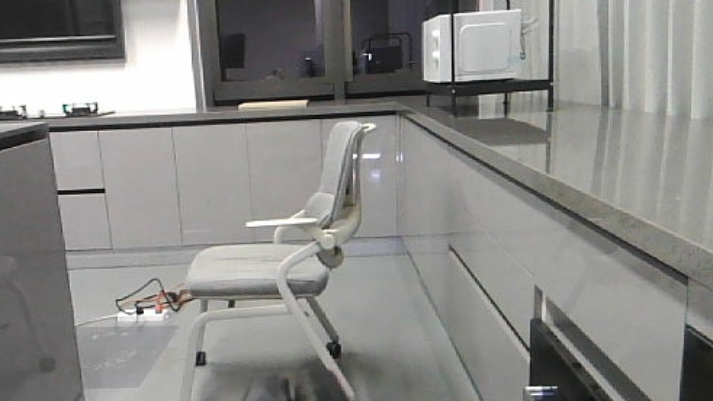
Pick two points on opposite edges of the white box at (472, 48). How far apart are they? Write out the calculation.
Physical span ≈ 23.5 cm
Opposite edges: (470, 13), (474, 80)
Span in the image = √((474 - 470)² + (80 - 13)²) = 67 px
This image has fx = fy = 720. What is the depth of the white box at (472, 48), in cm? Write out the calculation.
Depth = focal length × physical span / span in the image = 720 × 23.5 / 67 = 252.5 cm
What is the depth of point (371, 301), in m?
3.198
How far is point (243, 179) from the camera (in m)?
3.843
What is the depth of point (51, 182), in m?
2.052
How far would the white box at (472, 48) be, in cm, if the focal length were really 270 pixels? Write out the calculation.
Depth = focal length × physical span / span in the image = 270 × 23.5 / 67 = 94.7 cm
